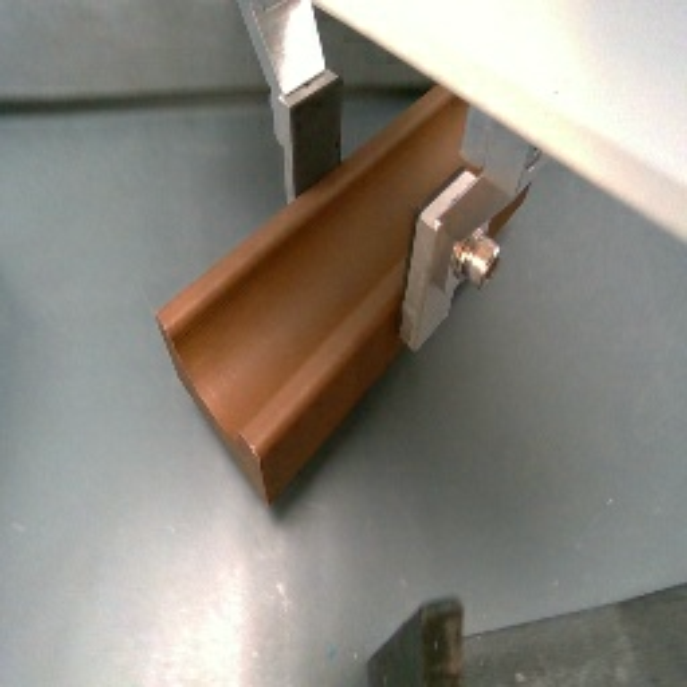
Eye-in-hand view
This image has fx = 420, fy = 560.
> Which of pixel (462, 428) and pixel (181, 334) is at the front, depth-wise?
pixel (181, 334)
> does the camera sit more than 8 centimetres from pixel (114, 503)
yep
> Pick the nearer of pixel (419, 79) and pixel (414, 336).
pixel (414, 336)
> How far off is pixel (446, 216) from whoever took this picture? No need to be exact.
11 centimetres
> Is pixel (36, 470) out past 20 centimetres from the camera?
nope
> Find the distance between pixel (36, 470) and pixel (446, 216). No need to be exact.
15 centimetres
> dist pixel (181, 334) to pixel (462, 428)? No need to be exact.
10 centimetres
